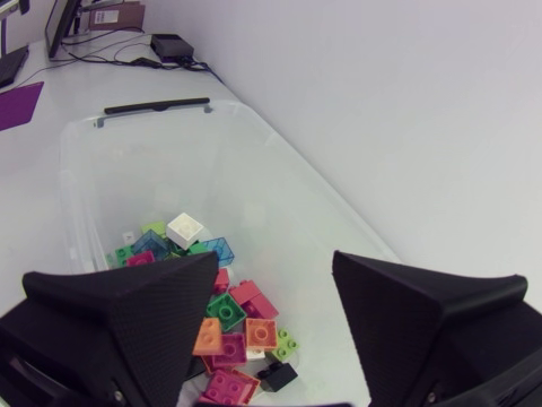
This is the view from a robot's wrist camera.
line length the bricks at column 234, row 322 to pixel column 209, row 344 (m) ... 0.073
range to the bricks at column 234, row 322 (m) ... 0.234
pixel column 439, row 218 depth (from camera) (m) ... 0.361
